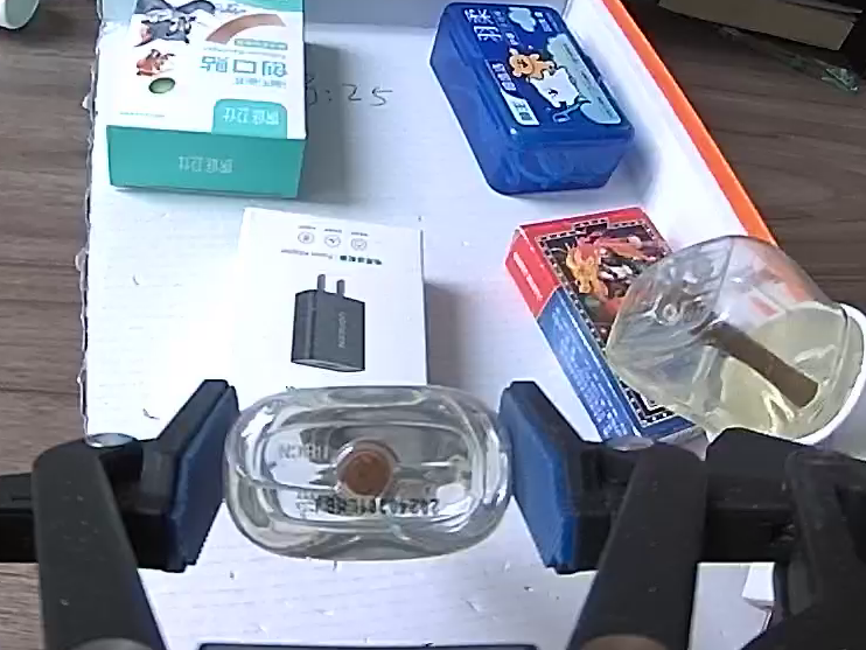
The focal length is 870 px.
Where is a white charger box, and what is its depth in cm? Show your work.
Position in the image: (333, 307)
Endpoints: (234, 306), (423, 301)
Span in pixels = sqrt((423 - 234)^2 + (306 - 301)^2) = 189 px
Real span: about 5.7 cm
Distance = focal length * real span / span in pixels = 870 * 5.7 / 189 = 26.2 cm
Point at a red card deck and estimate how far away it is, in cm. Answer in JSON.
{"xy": [579, 292], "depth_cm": 28.7}
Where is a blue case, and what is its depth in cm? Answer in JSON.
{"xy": [532, 92], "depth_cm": 33.9}
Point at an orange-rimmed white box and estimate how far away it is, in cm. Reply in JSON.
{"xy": [668, 97], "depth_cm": 34.1}
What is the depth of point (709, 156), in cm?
31.4
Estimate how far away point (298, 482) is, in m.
0.130
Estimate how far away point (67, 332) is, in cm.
26.4
